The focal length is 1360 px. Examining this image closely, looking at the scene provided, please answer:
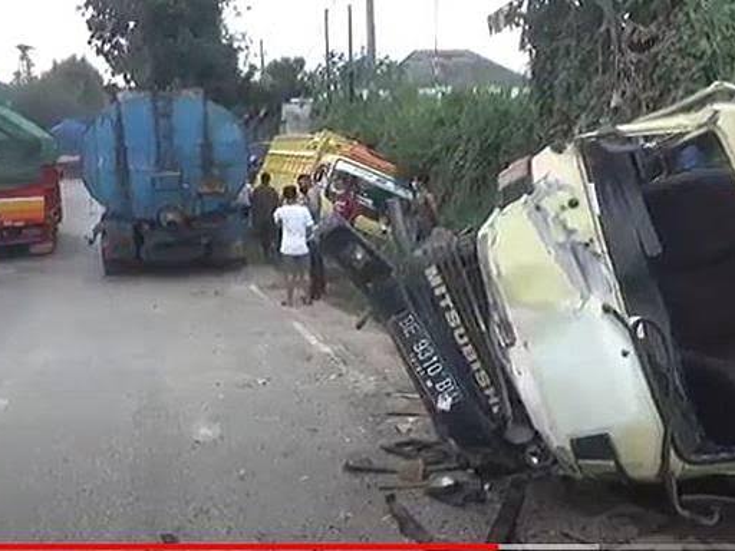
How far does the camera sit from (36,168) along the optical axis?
26.9m

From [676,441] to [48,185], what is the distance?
75.3 feet

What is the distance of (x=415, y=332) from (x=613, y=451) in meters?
1.42

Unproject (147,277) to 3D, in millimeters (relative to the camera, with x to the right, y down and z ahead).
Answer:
(-3449, 34, 21288)

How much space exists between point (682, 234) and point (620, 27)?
798 centimetres

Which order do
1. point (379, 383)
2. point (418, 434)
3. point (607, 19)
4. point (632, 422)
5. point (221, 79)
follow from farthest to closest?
point (221, 79), point (607, 19), point (379, 383), point (418, 434), point (632, 422)

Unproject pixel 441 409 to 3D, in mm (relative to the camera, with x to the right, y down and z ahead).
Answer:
(353, 642, 6490)

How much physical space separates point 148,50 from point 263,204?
1830cm

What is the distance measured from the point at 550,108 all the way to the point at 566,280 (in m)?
10.6

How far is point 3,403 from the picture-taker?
10.1 metres

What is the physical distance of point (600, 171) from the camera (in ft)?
19.8

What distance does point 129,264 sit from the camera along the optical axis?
73.9 ft

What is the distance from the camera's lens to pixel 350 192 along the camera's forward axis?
19.8 metres

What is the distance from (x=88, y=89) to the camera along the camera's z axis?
79042mm

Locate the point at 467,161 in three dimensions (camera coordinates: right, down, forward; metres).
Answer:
(1.41, -1.61, 19.16)

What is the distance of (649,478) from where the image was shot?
18.4 ft

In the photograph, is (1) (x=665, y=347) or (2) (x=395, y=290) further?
(2) (x=395, y=290)

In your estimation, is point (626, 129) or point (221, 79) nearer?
point (626, 129)

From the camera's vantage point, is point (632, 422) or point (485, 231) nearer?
point (632, 422)

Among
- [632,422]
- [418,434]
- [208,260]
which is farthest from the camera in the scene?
[208,260]

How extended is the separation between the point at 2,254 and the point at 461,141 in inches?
452

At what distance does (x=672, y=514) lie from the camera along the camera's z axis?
598cm

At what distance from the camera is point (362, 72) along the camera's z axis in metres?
34.8
